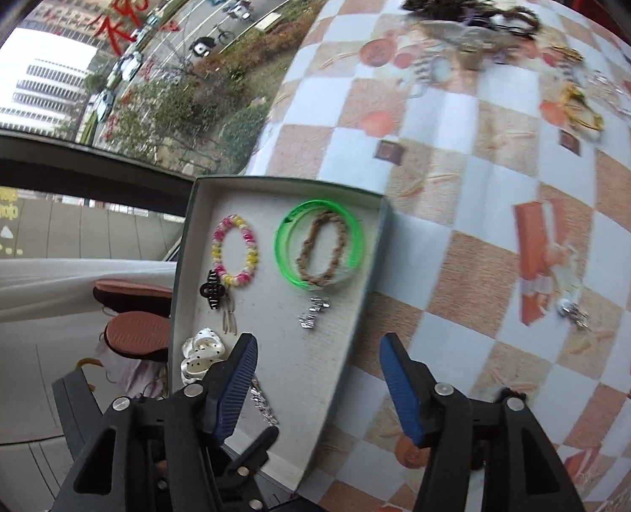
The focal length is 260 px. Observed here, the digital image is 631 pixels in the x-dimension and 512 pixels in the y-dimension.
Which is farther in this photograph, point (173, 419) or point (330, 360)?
point (330, 360)

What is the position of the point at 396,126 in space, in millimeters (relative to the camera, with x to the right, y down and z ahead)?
(72, -117, 205)

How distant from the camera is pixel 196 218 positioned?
275 millimetres

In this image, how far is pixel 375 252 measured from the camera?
0.171 meters

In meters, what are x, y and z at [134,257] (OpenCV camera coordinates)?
(-2.327, -0.027, 2.777)

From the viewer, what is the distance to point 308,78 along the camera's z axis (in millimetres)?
251

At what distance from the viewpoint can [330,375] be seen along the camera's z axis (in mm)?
211

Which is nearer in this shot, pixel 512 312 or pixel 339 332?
pixel 512 312

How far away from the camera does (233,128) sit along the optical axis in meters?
1.953

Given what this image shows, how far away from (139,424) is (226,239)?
233mm

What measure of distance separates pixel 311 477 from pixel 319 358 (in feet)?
0.506

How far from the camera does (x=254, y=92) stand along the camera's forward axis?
6.003ft

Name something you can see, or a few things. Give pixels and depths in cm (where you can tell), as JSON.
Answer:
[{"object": "small silver earring", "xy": [571, 310]}, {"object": "green bangle", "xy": [281, 247]}, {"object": "silver charm", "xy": [314, 312], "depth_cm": 22.2}]

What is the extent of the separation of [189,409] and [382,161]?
0.713ft

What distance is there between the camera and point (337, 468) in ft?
0.656

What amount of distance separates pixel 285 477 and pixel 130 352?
38.8cm

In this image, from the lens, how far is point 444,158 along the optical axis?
0.610 feet

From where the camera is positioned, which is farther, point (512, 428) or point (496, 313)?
point (496, 313)
